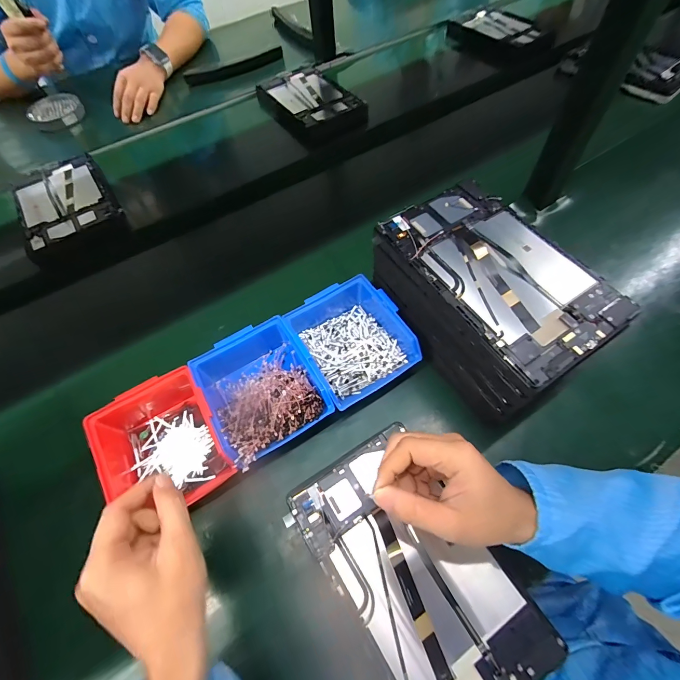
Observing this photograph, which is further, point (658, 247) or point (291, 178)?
point (291, 178)

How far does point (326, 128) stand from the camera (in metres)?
0.737

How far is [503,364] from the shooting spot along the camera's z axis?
0.309 metres

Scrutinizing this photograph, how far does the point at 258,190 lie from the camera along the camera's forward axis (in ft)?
2.634

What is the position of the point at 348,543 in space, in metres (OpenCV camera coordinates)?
(0.008, 0.205, 0.334)

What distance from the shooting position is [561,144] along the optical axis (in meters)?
0.493

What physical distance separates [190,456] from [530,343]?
0.381 metres

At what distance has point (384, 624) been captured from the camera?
0.304 m

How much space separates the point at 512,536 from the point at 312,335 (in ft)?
1.011

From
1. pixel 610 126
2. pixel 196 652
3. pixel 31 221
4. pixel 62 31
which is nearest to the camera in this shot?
pixel 196 652

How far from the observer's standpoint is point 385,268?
423mm

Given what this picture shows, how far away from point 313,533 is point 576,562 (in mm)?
235

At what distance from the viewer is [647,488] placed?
0.304m

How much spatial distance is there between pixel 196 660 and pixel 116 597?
0.073m

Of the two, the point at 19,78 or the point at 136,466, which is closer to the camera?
the point at 136,466

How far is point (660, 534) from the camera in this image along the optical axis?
27.2cm

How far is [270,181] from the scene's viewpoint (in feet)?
2.596

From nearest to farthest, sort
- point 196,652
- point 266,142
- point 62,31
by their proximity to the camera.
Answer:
point 196,652 < point 62,31 < point 266,142

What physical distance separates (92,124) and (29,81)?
192mm

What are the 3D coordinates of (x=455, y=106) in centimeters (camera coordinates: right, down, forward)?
(29.0, -58.6, 85.0)

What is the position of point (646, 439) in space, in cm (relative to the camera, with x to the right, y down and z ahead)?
(35.4, 11.6, 37.9)

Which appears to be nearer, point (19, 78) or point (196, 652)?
point (196, 652)

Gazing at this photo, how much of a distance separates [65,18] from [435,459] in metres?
1.270
